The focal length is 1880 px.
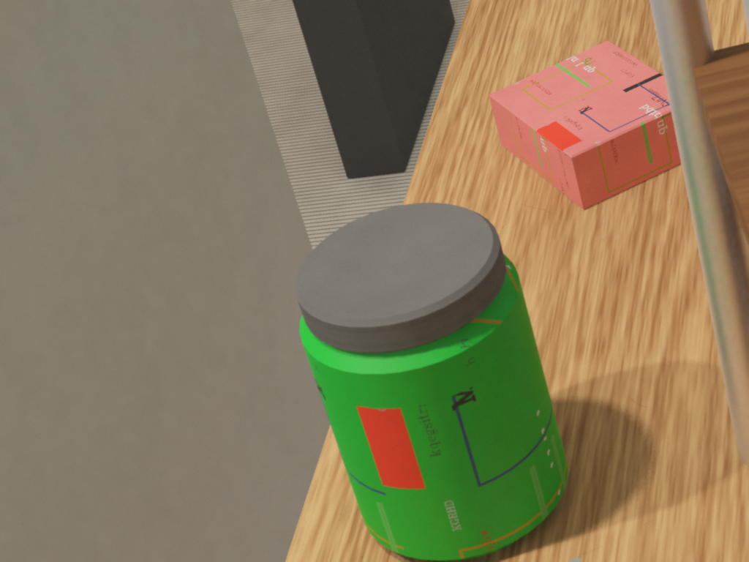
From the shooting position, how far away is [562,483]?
71.4cm

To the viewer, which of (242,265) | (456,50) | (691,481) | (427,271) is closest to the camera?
(427,271)

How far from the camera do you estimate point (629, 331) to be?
0.797m

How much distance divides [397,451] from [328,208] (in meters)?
2.136

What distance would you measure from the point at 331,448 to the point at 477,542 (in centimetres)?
10.9

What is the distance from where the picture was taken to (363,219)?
702 mm

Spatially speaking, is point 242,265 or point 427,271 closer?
point 427,271

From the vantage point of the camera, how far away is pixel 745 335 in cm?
67.3

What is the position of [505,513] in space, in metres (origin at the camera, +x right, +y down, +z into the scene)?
(0.048, 0.086, 0.691)

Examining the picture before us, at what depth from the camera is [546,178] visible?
913mm

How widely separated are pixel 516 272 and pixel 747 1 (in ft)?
1.221

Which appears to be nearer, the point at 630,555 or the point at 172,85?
the point at 630,555

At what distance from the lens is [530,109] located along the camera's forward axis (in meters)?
0.915

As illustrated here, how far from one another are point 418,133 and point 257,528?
147.9 cm

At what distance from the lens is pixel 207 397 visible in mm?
1432

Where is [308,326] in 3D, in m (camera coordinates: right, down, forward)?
(-0.024, 0.016, 0.673)

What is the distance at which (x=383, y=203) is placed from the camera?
109.10 inches

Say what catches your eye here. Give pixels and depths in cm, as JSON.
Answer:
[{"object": "box", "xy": [590, 124], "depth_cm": 88.8}]
